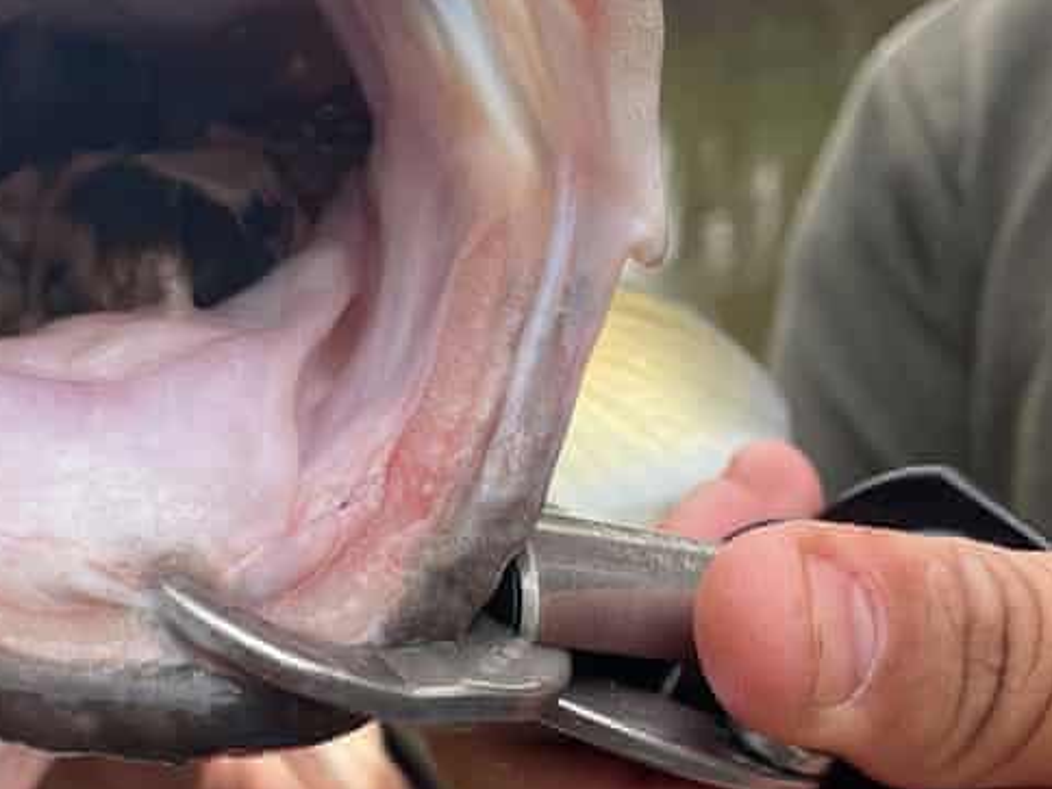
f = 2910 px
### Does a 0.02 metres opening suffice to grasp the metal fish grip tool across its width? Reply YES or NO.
NO

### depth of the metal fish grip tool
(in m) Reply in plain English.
From where the picture was taken, the metal fish grip tool is about 0.467 metres away.

